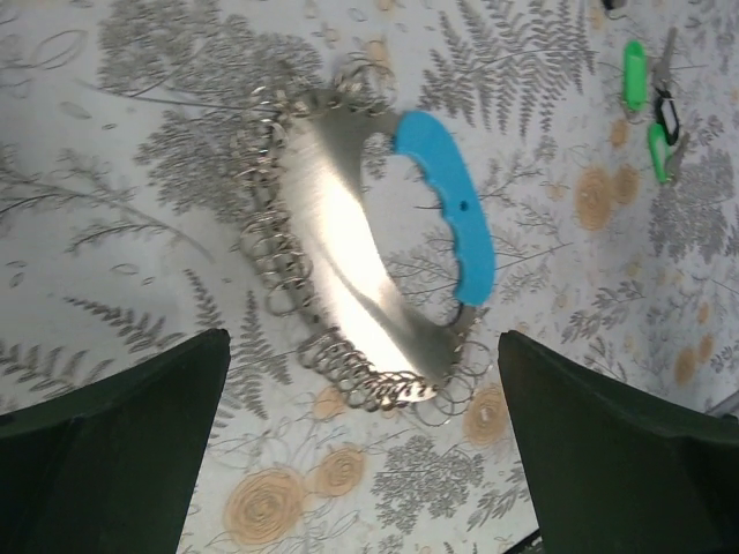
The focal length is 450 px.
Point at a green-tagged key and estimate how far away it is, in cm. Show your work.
Location: (635, 58)
Opposite edges: (634, 111), (636, 41)
Size in pixels = √((636 - 634)² + (111 - 41)²) = 70 px
True size ≈ 5.0 cm
Distance = focal length × true size / size in pixels = 450 × 5.0 / 70 = 32.1 cm
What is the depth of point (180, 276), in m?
0.182
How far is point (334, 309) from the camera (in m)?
0.220
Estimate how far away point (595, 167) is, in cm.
31.6
